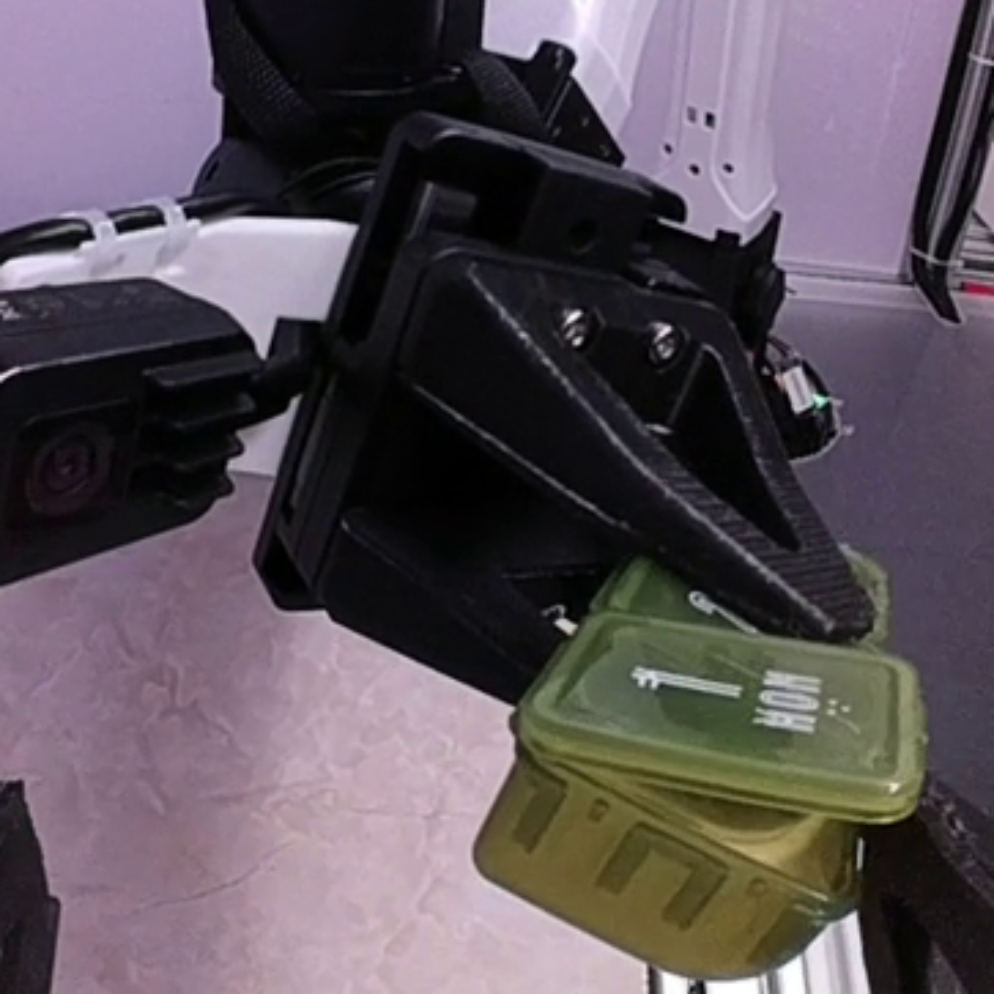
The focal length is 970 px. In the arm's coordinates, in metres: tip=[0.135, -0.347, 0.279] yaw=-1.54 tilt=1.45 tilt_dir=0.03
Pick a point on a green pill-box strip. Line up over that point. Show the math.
Green pill-box strip: pixel (724, 757)
Where the gripper would land: (450, 838)
Error right in the image: about 0.026 m
Error up in the image: about -0.002 m
Image right, in the arm's axes = (cos(yaw), sin(yaw)) = (cos(-1.54), sin(-1.54)) = (0.031, -1.000)
Image up, in the arm's axes = (-sin(yaw), cos(yaw)) = (1.000, 0.031)
Move = error right * image right + error up * image up = 0.026 * (0.031, -1.000) + (-0.002) * (1.000, 0.031) = (-0.001, -0.026) m
New position = tip + move = (0.135, -0.347) + (-0.001, -0.026) = (0.134, -0.373) m
Length of the move = sqrt((-0.001)^2 + (-0.026)^2) = 0.026 m
Lined up before moving (within 0.02 m)? 0.026 >= 0.02, so no
